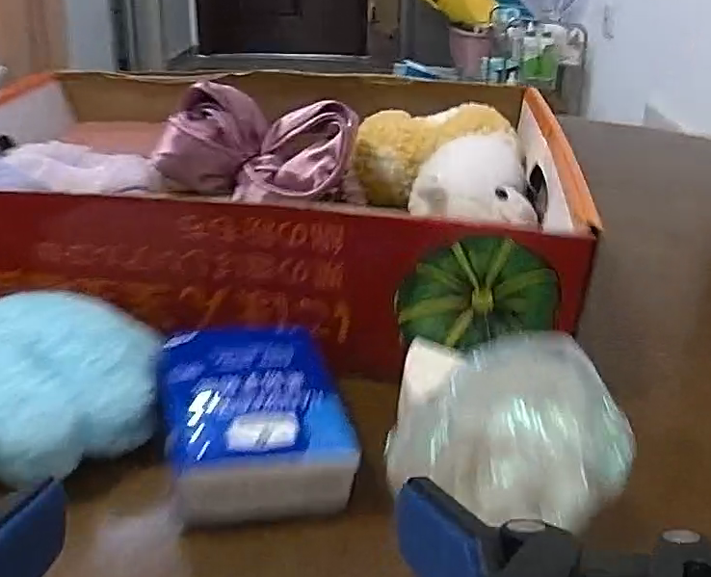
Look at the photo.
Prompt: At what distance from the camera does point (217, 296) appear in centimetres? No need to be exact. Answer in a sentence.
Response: The range from the camera to point (217, 296) is 27cm.

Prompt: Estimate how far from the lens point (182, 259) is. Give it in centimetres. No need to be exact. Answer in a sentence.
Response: The distance from the camera to point (182, 259) comes out to 26cm.

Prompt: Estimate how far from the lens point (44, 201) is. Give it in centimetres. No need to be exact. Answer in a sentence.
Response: From the lens, point (44, 201) is about 26cm away.

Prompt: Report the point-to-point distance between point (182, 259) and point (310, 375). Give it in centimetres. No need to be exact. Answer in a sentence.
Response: A straight line from point (182, 259) to point (310, 375) would be 7cm long.

